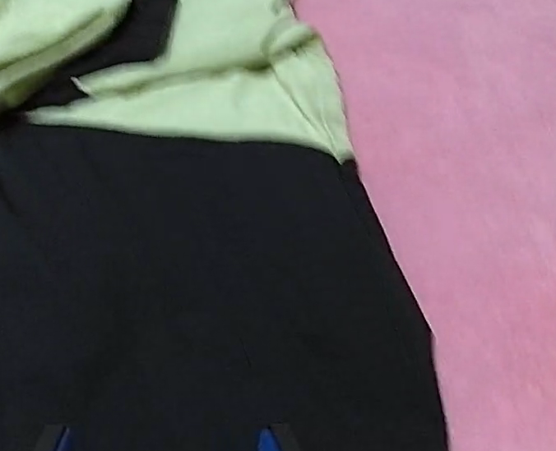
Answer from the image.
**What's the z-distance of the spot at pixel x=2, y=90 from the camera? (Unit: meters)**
0.290 m

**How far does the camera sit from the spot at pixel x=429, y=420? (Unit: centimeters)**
18.7 cm

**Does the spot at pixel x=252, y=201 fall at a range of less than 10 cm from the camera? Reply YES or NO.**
NO

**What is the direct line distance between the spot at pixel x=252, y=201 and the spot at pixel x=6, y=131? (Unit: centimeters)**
17.9 cm

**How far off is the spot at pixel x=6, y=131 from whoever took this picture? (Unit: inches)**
11.7 in

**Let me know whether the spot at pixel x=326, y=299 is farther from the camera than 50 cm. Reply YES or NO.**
NO

